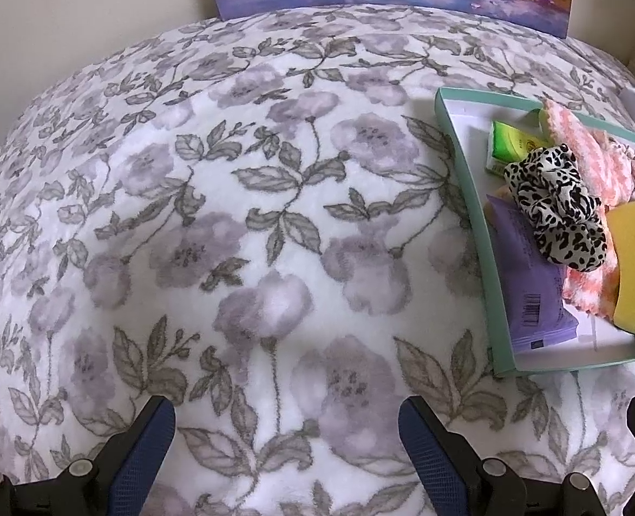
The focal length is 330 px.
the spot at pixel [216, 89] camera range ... 303 millimeters
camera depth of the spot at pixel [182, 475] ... 159 millimeters
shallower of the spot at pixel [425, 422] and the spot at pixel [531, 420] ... The spot at pixel [425, 422]
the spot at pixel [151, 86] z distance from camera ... 357 millimeters
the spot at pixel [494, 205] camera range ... 190 millimeters
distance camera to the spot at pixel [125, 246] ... 241 millimeters
